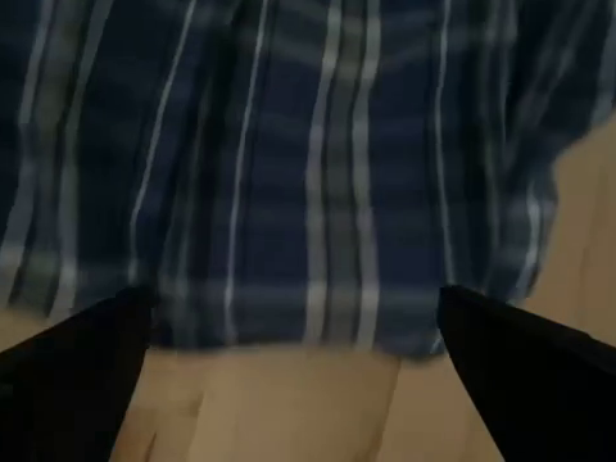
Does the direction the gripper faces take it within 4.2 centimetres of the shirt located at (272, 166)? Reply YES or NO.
YES.
